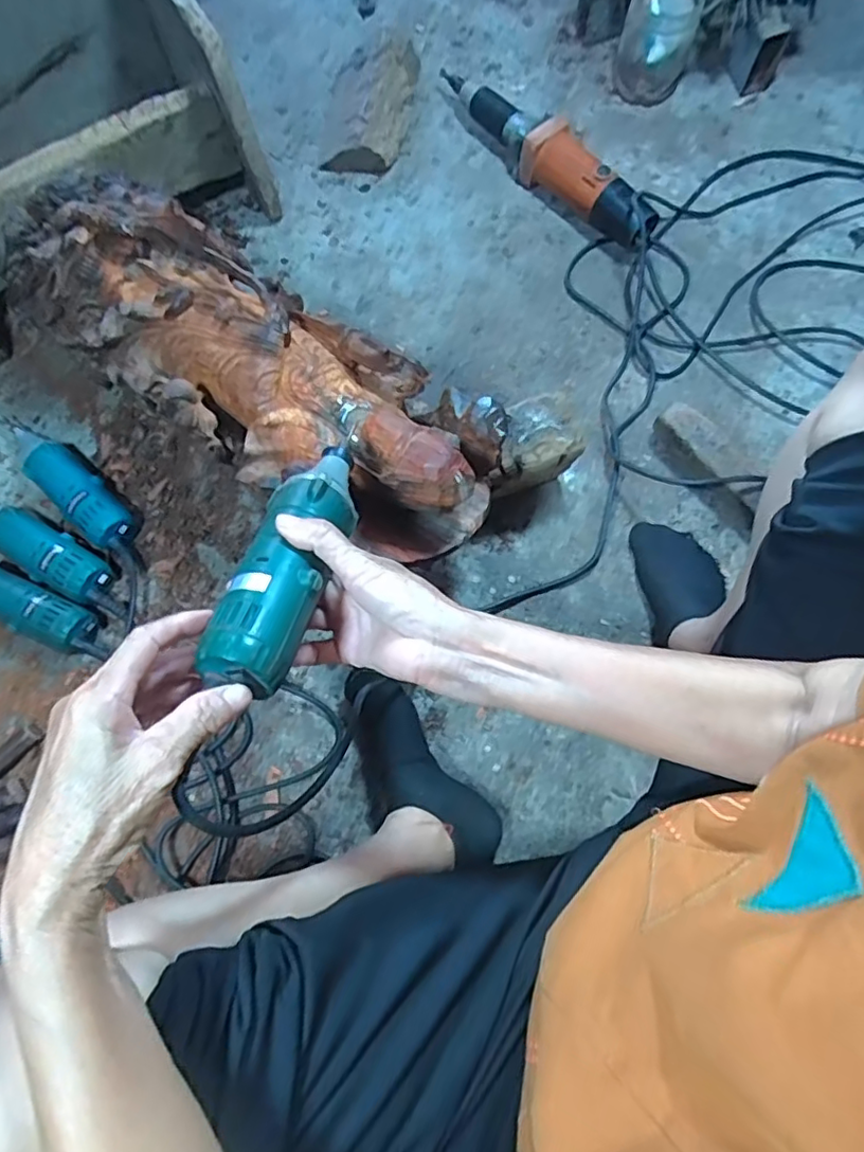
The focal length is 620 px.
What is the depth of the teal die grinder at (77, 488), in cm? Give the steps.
Opposite edges: (17, 426), (128, 545)
Physical size ≈ 19.0 cm
Size in pixels = √((128 − 17)² + (545 − 426)²) = 163 px
Depth = focal length × physical size / size in pixels = 620 × 19.0 / 163 = 72.3 cm
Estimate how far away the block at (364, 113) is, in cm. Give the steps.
Opposite edges: (388, 31), (357, 174)
Physical size ≈ 20.9 cm
Size in pixels = √((388 − 357)² + (174 − 31)²) = 146 px
Depth = focal length × physical size / size in pixels = 620 × 20.9 / 146 = 88.8 cm
